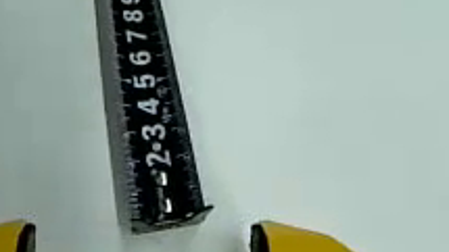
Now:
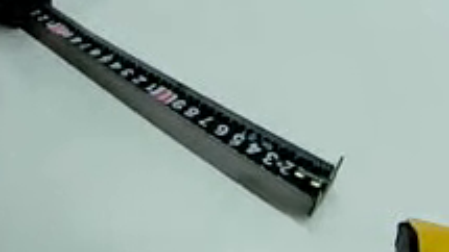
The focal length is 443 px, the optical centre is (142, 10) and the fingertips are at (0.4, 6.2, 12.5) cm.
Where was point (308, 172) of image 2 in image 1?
[171, 187]
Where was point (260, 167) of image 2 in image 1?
[127, 135]
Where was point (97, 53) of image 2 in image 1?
out of view
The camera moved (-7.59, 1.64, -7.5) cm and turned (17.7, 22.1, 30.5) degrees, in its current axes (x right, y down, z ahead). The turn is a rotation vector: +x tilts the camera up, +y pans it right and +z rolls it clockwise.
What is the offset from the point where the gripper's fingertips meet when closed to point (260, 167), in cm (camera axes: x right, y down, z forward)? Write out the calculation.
In image 1: (127, 135)
Lens distortion: large, but it has little effect on this depth
Corrected for the turn = (127, 135) rotated by (-17.7, -22.1, -30.5) degrees = (62, 350)
Shift in x = 62 - 260 = -198 px
Pixels from centre = 62 - 142 = -80 px
Depth = (focal length * move right - pixels from centre * move ahead) / shift = (443 * (-7.59) - (-80) * (-7.5)) / (-198) = (-3362.37 - 600) / (-198) = -3962.37 / (-198) = 20.0 cm
Right of the camera ~ 5.7 cm
Down from the camera ~ 7.6 cm
Offset = (right, down, depth) - fingertips = (5.7, 7.6, 20.0) - (0.4, 6.2, 12.5) = (5.3, 1.4, 7.5) cm
Would the fingertips close on that exact spot? no
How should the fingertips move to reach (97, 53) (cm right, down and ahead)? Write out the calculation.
In image 1: out of view, so can't triangulate
Estimated depth ~ 27.5 cm
Right of the camera = (x - centre x) * depth / focal length = (97 - 142) * 27.5 / 443 = -2.8 cm
Down from the camera = (y - centre y) * depth / focal length = (53 - 10) * 27.5 / 443 = 2.7 cm
Offset = (right, down, depth) - fingertips = (-2.8, 2.7, 27.5) - (0.4, 6.2, 12.5) = (-3.2, -3.5, 15.0) cm
Would the fingertips close on that exact spot? no
